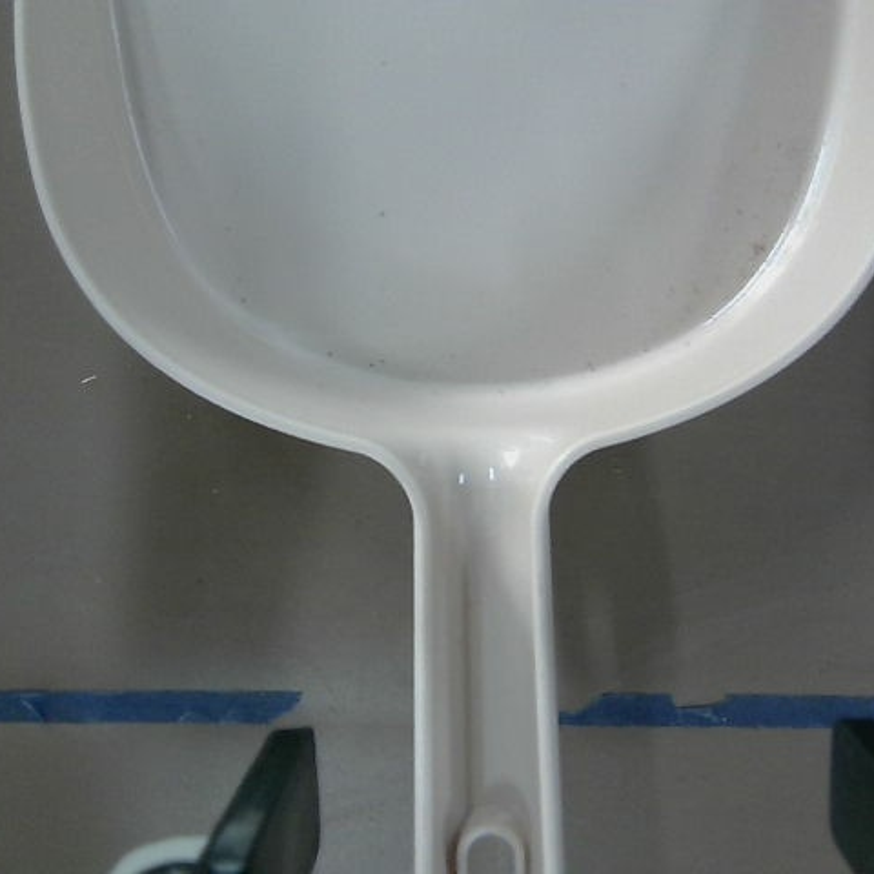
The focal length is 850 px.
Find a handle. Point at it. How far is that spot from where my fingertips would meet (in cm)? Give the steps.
Where the fingertips would meet: at (566, 741), depth ≈ 16.0 cm
Handle: at (487, 687), depth ≈ 17.9 cm
Ahead = object depth - fingertip depth = 17.9 - 16.0 = 1.9 cm
Right of the fingertips ≈ -1.5 cm
Down from the fingertips ≈ -0.5 cm
Total distance = sqrt(ahead^2 + right^2 + down^2) = sqrt(1.9^2 + (-1.5)^2 + (-0.5)^2) = 2.5 cm
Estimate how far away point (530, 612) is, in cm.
18.0
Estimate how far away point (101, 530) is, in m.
0.252
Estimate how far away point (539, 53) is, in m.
0.241
